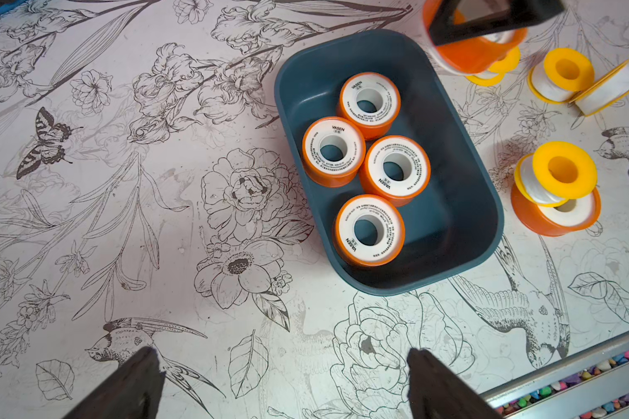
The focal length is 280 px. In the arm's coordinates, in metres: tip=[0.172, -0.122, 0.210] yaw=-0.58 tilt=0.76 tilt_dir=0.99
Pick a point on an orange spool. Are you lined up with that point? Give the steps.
Orange spool: pixel (532, 217)
Going straight down, the gripper lands at: (285, 319)
Error right in the picture: about 0.264 m
Error up in the picture: about 0.097 m
Picture right, in the arm's axes = (cos(yaw), sin(yaw)) = (cos(-0.58), sin(-0.58)) = (0.836, -0.548)
Picture up, in the arm's axes = (-sin(yaw), cos(yaw)) = (0.548, 0.836)
Move = error right * picture right + error up * picture up = 0.264 * (0.836, -0.548) + 0.097 * (0.548, 0.836) = (0.274, -0.064) m
Goal = tip + move = (0.172, -0.122) + (0.274, -0.064) = (0.446, -0.186) m
Distance to move = sqrt(0.274^2 + (-0.064)^2) = 0.281 m
Lined up (within 0.02 m)? 0.281 >= 0.02, so no
